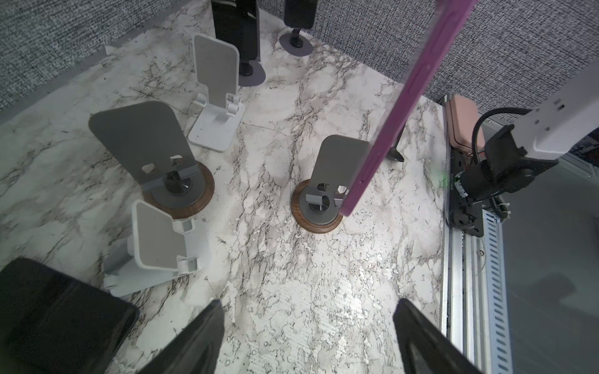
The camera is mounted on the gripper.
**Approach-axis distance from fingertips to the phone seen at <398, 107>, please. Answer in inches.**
1.3in

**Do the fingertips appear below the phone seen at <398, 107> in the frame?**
yes

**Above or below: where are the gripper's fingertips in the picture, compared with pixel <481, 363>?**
above

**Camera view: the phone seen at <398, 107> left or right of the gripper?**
right

